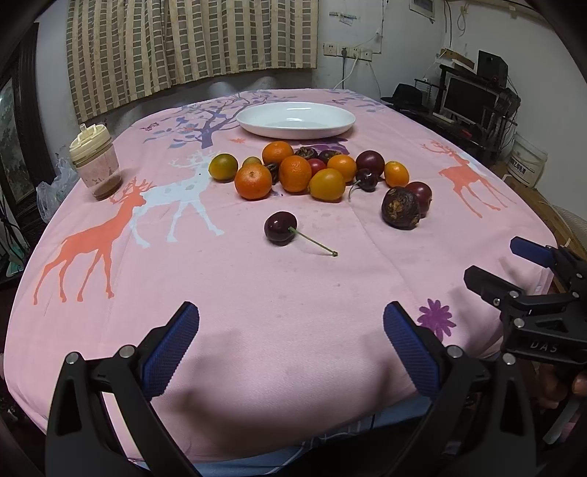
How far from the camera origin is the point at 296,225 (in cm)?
20.8

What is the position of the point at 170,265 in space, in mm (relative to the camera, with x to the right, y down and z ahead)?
(-112, 23, 190)

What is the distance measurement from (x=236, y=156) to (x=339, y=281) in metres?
0.275

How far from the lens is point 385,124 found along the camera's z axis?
47.3 centimetres

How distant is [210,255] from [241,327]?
80 mm

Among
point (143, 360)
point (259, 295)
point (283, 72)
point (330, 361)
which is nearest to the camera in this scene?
point (143, 360)

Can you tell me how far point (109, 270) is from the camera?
18.2cm

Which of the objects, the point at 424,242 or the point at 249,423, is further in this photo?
the point at 424,242

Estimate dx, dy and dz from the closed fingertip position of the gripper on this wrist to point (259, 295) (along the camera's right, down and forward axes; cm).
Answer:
(-2.3, 0.6, 3.7)

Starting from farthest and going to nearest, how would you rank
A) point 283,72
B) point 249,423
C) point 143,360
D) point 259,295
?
point 283,72
point 259,295
point 249,423
point 143,360

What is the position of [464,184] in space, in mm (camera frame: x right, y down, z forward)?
(298, -97, 292)

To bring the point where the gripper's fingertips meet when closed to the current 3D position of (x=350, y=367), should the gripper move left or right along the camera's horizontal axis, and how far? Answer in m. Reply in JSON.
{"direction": "right", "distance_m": 0.037}

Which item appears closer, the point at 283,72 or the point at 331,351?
the point at 331,351

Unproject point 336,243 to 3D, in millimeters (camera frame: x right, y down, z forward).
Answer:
(42, 2, 206)

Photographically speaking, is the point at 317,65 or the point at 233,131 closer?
the point at 233,131

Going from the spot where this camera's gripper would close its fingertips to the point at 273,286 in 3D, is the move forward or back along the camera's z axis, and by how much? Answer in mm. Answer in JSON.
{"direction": "forward", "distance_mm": 43}

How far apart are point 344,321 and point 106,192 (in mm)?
408

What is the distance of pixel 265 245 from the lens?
0.208m

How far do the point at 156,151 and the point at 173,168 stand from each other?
0.125 meters

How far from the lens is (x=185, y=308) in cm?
9.7

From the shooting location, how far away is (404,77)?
1.133m

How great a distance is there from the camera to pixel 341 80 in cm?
112.6

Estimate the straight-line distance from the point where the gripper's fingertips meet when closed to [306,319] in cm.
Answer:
2.9

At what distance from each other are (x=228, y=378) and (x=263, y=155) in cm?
27.2

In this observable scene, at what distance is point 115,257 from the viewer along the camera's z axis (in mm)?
196

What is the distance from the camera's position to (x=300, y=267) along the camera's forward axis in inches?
7.36
